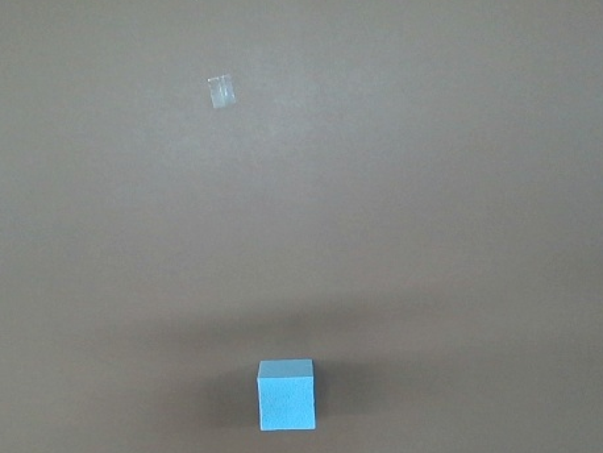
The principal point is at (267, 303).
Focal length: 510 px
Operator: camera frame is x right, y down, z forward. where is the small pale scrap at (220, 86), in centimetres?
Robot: -4.9, -22.6, 53.0
